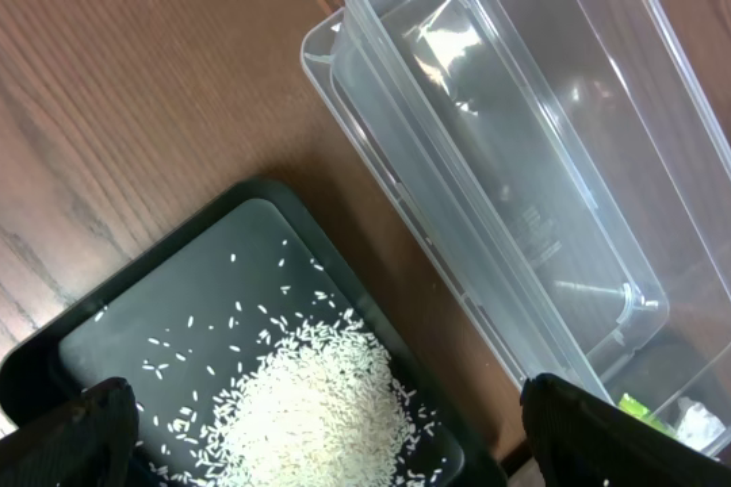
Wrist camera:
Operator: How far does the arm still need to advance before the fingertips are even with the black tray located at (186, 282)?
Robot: 7 inches from the fingertips.
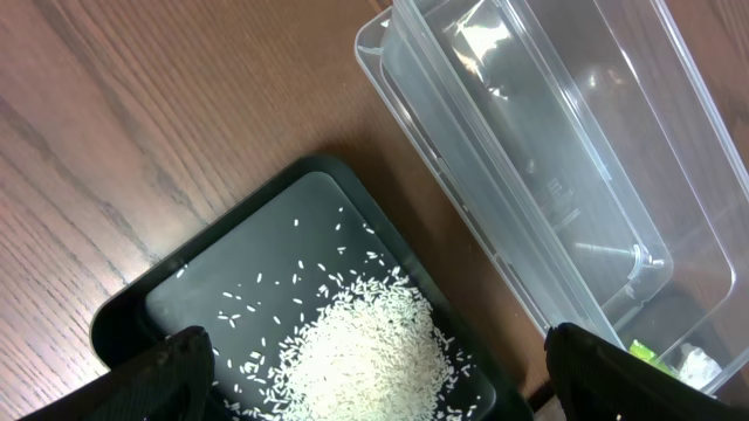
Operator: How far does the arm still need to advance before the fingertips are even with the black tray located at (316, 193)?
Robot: 7 inches from the fingertips.
